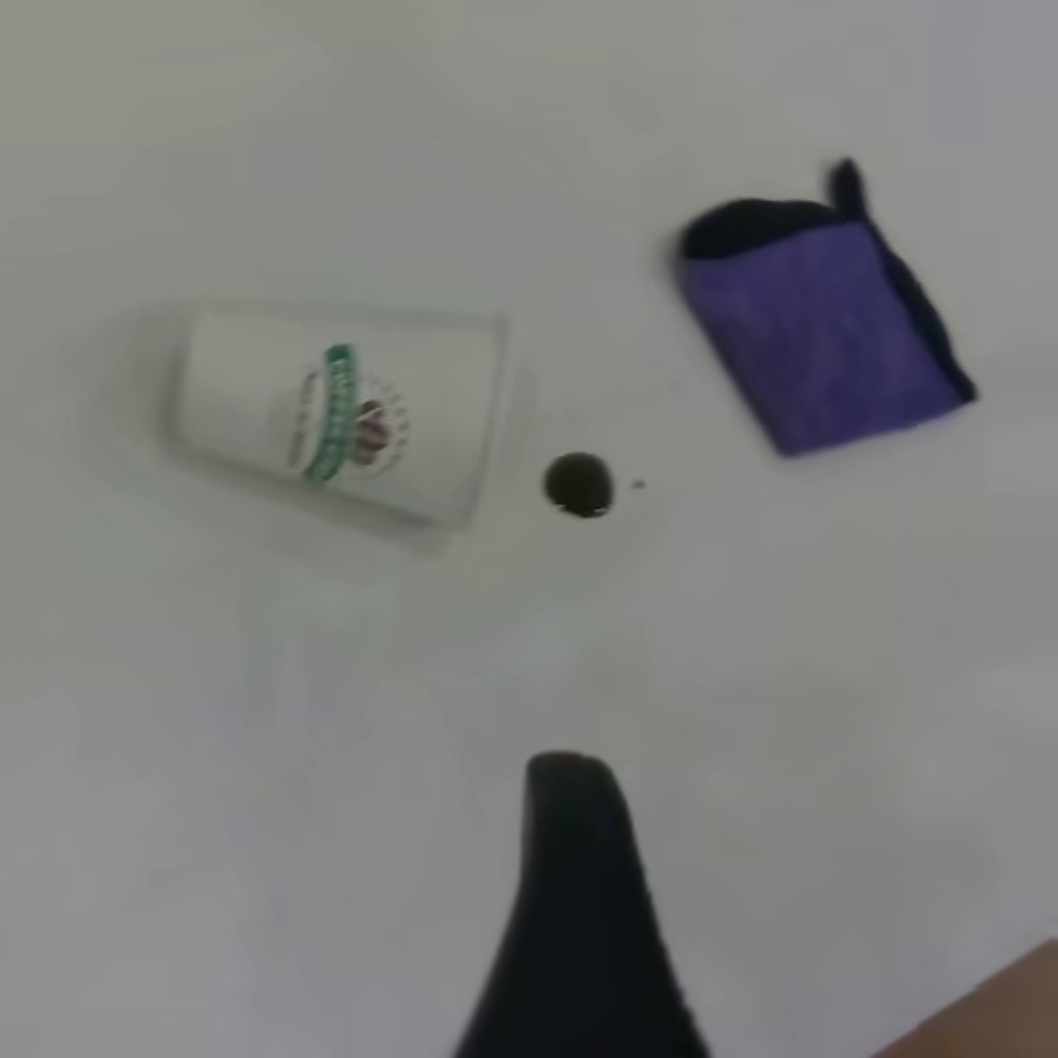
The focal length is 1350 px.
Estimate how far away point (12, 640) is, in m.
0.504
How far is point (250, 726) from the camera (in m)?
0.514
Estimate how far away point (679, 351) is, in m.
0.629
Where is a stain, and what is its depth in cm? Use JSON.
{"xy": [580, 490], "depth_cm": 58.8}
